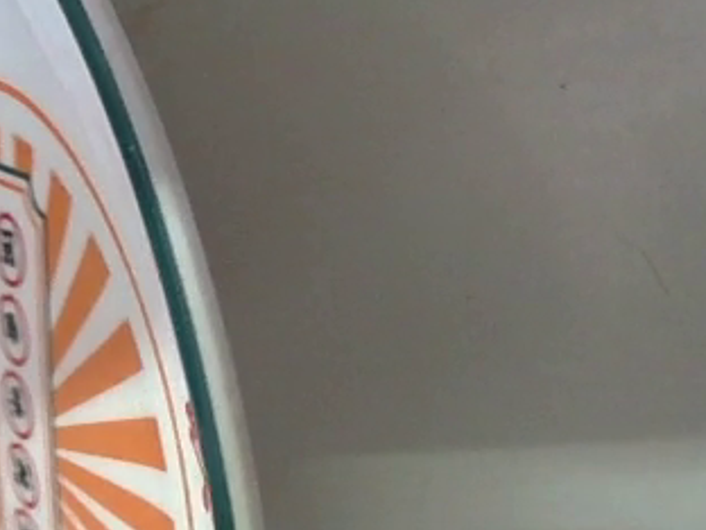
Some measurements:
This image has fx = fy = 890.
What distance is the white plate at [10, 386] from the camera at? 15.0 centimeters
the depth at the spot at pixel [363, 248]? 14.9 centimeters
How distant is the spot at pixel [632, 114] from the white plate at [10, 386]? 10.9 centimeters
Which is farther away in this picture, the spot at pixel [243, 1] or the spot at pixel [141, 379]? the spot at pixel [243, 1]
